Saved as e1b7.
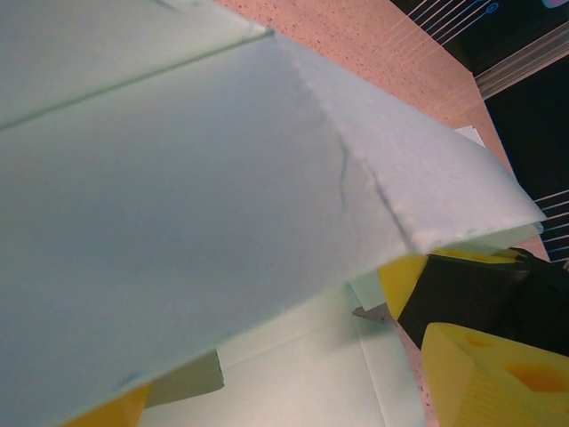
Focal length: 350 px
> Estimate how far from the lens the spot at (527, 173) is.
The camera is 25.3 inches from the spot at (527, 173).
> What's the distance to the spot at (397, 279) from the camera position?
6.6 inches, roughly.
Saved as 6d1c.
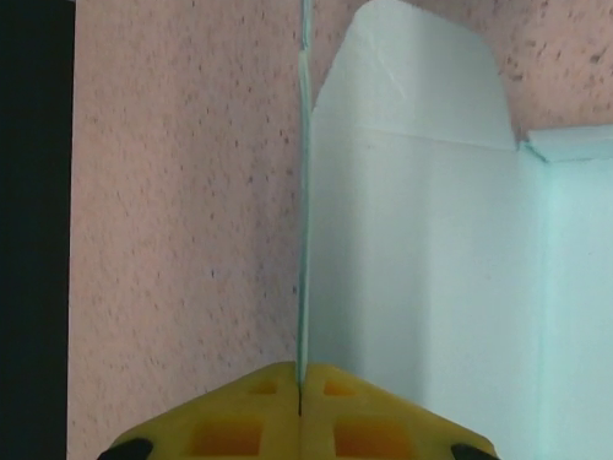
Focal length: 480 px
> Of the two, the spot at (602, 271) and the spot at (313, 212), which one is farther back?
The spot at (602, 271) is the more distant one.
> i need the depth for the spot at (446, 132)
5.9 inches.
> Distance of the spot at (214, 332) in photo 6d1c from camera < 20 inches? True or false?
true
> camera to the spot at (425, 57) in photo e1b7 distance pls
About 19.9 inches.
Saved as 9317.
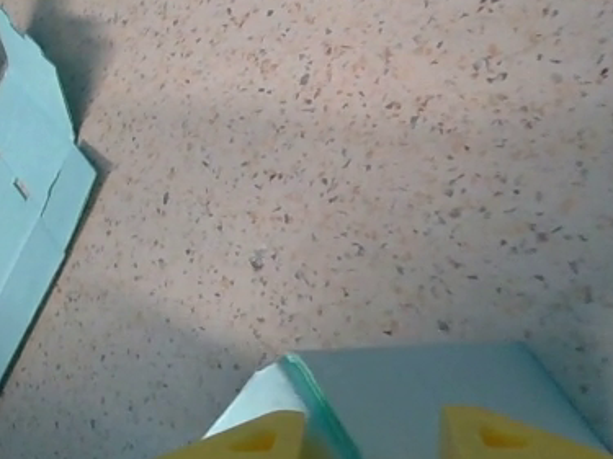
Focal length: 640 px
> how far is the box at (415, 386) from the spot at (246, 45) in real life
Estimated: 7.5 inches.
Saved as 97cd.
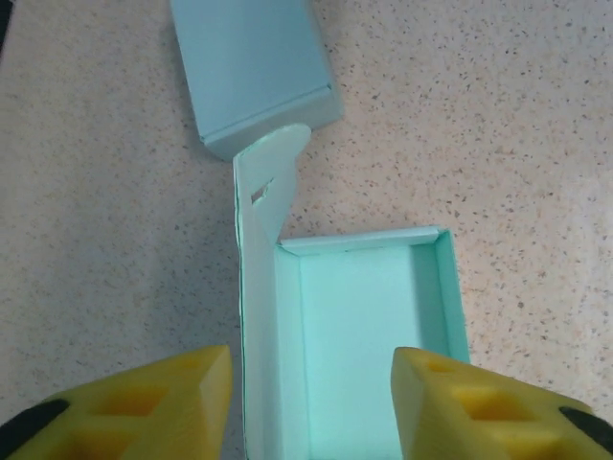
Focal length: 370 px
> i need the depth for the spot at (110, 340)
About 12.1 inches.
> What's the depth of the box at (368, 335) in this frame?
10.1 inches or so.
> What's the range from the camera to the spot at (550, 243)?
Roughly 9.5 inches.
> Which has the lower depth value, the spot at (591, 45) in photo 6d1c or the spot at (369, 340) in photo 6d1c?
Pretty sure it's the spot at (369, 340) in photo 6d1c.
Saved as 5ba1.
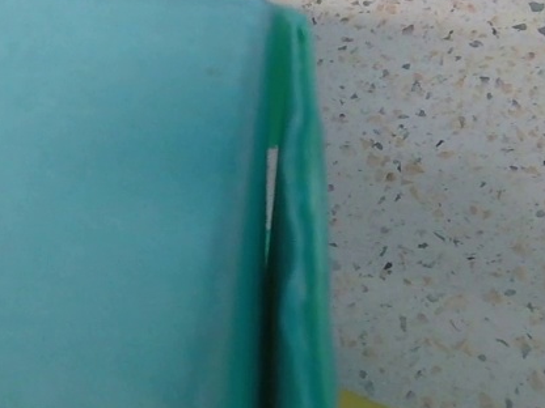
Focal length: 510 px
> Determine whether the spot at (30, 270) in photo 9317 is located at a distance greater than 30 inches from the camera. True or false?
false
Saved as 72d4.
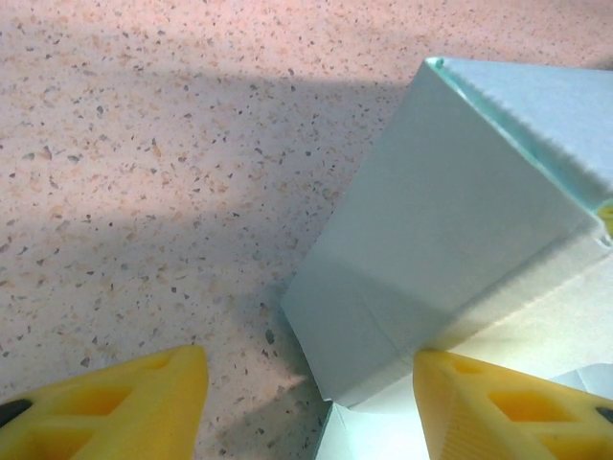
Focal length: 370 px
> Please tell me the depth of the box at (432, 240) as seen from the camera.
About 3.1 inches from the camera.
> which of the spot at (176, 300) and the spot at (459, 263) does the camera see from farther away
The spot at (176, 300) is more distant.
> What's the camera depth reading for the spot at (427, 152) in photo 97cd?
That's 10.7 inches.
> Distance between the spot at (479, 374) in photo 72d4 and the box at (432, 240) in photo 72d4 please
Around 1.1 inches.
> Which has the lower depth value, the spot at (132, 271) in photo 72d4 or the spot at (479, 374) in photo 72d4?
It's the spot at (479, 374) in photo 72d4.
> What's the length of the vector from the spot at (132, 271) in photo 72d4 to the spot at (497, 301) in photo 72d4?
About 4.8 inches apart.
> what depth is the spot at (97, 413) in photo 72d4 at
The camera is 2.8 inches from the spot at (97, 413) in photo 72d4.
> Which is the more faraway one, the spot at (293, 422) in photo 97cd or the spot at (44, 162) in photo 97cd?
The spot at (44, 162) in photo 97cd.
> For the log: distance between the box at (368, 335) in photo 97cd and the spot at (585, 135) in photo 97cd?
7.8 inches
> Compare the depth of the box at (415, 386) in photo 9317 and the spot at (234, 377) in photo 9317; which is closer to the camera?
Looks like the box at (415, 386) in photo 9317.
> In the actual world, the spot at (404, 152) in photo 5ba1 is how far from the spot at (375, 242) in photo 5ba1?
Close to 1.1 inches.
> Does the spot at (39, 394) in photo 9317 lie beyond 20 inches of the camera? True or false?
false
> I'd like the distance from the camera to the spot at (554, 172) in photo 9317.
Approximately 7.1 inches.
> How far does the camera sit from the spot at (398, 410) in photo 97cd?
3.5 inches, roughly.
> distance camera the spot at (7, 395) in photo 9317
13.5 inches, roughly.
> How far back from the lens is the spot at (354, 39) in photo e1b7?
14.0 inches, roughly.
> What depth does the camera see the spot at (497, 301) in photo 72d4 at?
Looks like 2.8 inches.
